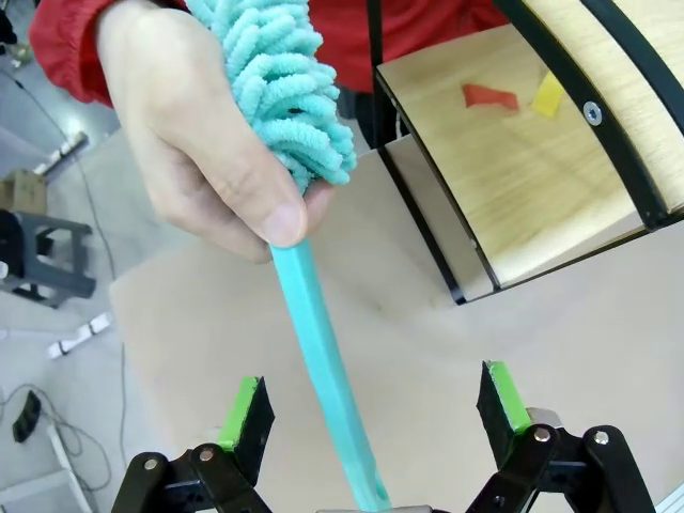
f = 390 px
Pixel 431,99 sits 278 mm from the camera.
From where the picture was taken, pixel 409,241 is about 425 mm away.
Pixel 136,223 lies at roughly 1466 mm from the camera.
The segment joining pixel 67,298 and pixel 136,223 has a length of 504 mm.
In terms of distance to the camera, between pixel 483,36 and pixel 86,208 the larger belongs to pixel 86,208.
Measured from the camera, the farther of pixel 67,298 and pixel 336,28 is pixel 67,298.
